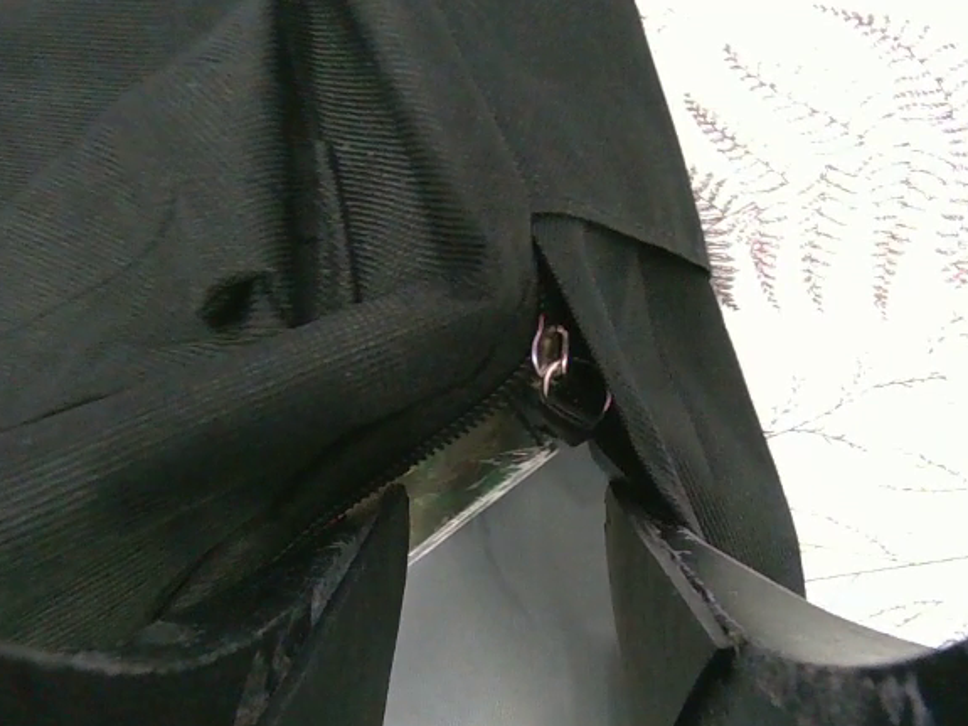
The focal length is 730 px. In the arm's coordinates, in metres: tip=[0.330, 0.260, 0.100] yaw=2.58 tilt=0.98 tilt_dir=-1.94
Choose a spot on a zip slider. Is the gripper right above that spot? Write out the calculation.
Zip slider: pixel (568, 383)
Where the gripper would land: (573, 491)
Gap right in the picture ≈ 0.017 m
Gap up in the picture ≈ 0.022 m
Picture right, in the arm's axes = (cos(yaw), sin(yaw)) = (cos(2.58), sin(2.58)) = (-0.846, 0.533)
Picture up, in the arm's axes = (-sin(yaw), cos(yaw)) = (-0.533, -0.846)
Move = gap right × picture right + gap up × picture up = 0.017 × (-0.846, 0.533) + 0.022 × (-0.533, -0.846) = (-0.026, -0.010) m
Goal = tip + move = (0.330, 0.260) + (-0.026, -0.010) = (0.304, 0.250) m
Distance to move = √((-0.026)² + (-0.010)²) = 0.028 m
Lined up (within 0.02 m)? 0.028 ≥ 0.02, so no
